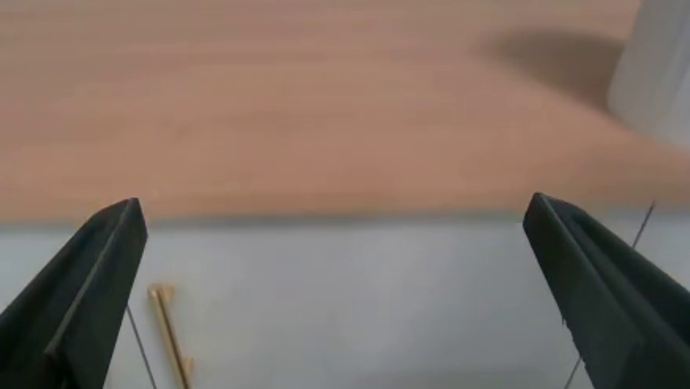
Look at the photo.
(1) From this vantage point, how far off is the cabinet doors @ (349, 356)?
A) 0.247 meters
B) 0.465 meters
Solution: B
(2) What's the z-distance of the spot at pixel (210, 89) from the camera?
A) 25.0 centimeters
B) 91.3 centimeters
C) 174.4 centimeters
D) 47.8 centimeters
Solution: D
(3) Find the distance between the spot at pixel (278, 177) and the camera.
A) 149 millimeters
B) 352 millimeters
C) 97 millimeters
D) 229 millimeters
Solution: B
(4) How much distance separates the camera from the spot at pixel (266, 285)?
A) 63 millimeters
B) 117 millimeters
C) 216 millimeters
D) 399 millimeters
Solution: D
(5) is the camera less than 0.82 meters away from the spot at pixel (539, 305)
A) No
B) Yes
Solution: B
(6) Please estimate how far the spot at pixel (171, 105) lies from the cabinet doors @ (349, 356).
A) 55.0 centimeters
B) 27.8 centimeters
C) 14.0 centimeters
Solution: B
